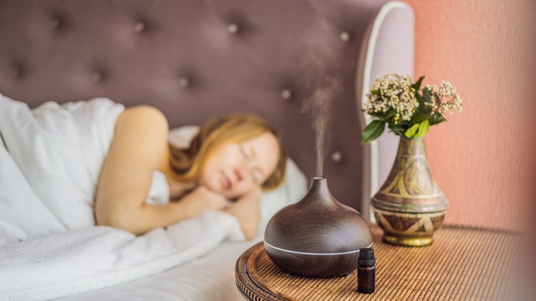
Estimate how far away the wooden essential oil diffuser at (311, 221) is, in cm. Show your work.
Endpoints: (286, 206), (351, 273)
Real size ≈ 14.3 cm
Size in the image = sqrt((351 - 286)^2 + (273 - 206)^2) = 93 px
Focal length ≈ 450 px
Distance from the camera = focal length * real size / size in the image = 450 * 14.3 / 93 = 69.2 cm
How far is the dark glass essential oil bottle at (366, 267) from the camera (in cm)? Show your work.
Endpoints: (366, 247), (366, 293)
Real size ≈ 6.6 cm
Size in the image = 293 - 247 = 46 px
Distance from the camera = focal length * real size / size in the image = 450 * 6.6 / 46 = 64.6 cm
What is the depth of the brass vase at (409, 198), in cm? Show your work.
Endpoints: (407, 137), (407, 246)
Real size ≈ 21.1 cm
Size in the image = 246 - 137 = 109 px
Distance from the camera = focal length * real size / size in the image = 450 * 21.1 / 109 = 87.1 cm
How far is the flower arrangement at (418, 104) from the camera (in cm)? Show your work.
Endpoints: (362, 110), (462, 100)
Real size ≈ 19.4 cm
Size in the image = sqrt((462 - 362)^2 + (110 - 100)^2) = 100 px
Distance from the camera = focal length * real size / size in the image = 450 * 19.4 / 100 = 87.3 cm
